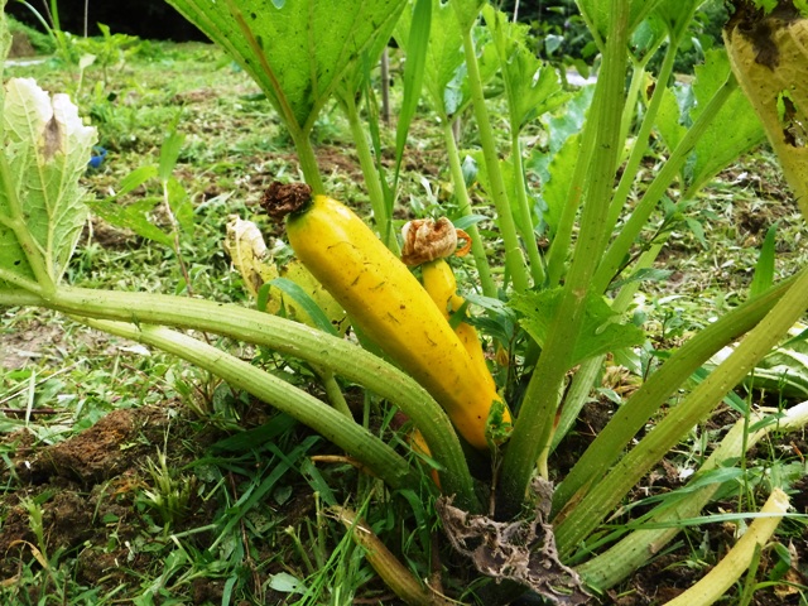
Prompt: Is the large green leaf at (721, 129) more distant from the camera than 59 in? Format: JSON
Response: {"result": false}

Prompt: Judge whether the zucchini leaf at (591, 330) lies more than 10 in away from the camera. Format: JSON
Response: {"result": true}

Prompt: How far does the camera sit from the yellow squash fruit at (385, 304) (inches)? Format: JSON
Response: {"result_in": 28.2}

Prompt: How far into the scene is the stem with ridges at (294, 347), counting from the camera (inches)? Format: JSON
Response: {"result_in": 26.9}

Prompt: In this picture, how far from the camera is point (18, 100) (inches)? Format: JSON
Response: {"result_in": 28.7}

